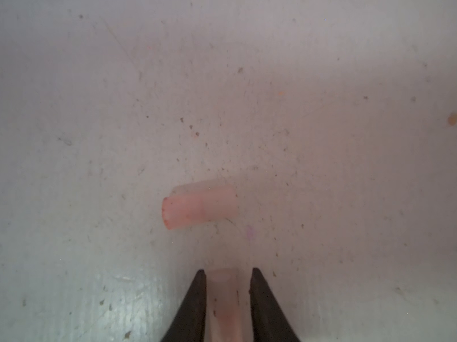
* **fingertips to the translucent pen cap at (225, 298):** 14mm
